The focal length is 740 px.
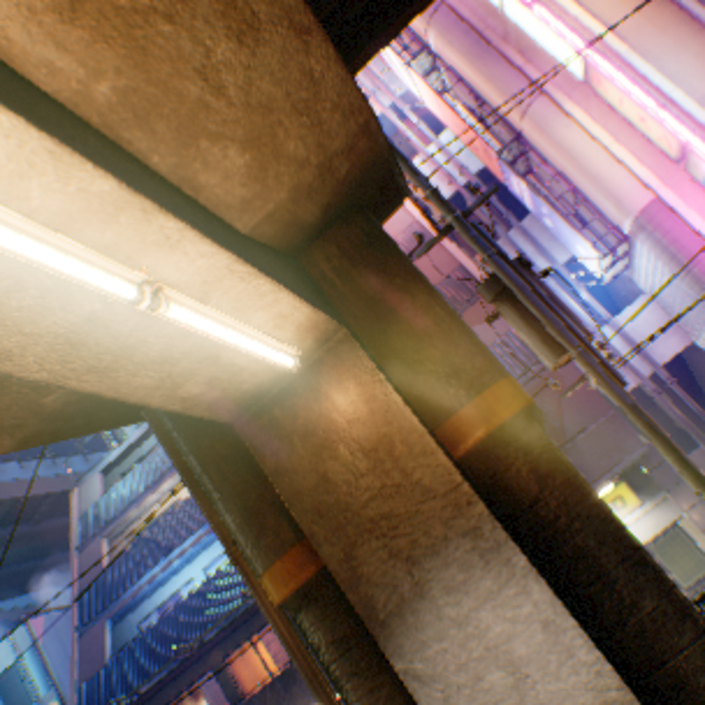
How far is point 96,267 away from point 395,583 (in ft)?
12.9

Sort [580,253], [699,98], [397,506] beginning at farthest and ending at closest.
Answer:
[580,253], [699,98], [397,506]

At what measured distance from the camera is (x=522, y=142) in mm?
22601

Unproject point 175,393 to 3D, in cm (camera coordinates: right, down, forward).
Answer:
(-150, 34, 620)

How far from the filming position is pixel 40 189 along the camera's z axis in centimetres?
368

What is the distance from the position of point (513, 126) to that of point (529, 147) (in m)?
0.80

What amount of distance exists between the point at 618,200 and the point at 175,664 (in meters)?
17.7

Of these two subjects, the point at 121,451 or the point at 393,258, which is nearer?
the point at 393,258

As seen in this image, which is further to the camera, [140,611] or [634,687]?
[140,611]

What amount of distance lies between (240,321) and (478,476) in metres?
2.72

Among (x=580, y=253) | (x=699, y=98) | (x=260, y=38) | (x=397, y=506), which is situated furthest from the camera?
(x=580, y=253)

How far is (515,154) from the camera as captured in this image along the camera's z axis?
23.6 metres

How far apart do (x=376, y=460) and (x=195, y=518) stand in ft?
60.7

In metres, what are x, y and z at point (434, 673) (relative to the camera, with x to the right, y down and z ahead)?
(0.70, 2.75, 6.38)

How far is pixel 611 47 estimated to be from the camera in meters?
20.5

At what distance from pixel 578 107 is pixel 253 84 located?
59.2ft

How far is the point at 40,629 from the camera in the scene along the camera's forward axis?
26.0m

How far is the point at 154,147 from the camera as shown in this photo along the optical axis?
4.79 metres

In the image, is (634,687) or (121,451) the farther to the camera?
(121,451)

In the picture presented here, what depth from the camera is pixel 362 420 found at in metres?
7.03

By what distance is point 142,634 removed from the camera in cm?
2235

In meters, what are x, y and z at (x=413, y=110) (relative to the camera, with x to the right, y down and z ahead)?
(2.51, -10.08, 30.97)

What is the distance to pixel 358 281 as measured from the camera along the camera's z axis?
767 centimetres
